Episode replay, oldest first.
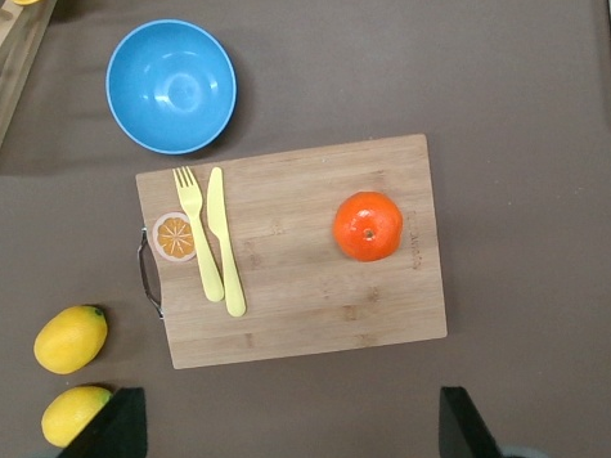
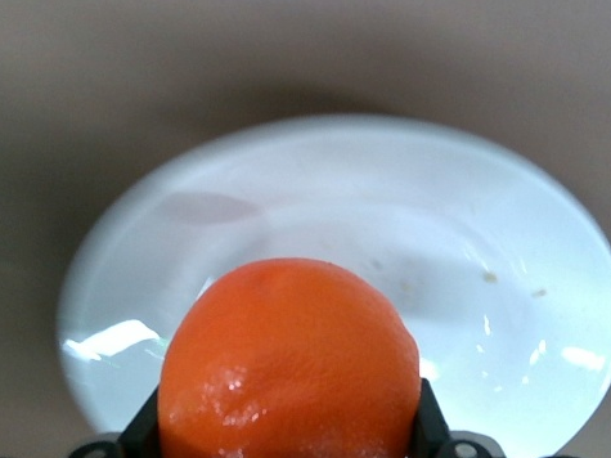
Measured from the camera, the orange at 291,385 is twelve centimetres away.
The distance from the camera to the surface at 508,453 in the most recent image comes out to twenty-six centimetres.
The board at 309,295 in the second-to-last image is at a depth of fifty-eight centimetres.
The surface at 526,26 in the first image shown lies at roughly fifty-three centimetres from the camera.
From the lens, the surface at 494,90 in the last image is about eighteen centimetres away.
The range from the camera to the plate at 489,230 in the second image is twenty centimetres.
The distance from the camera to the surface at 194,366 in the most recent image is twelve centimetres.
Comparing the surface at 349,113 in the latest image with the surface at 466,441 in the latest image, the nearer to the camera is the surface at 466,441 in the latest image.
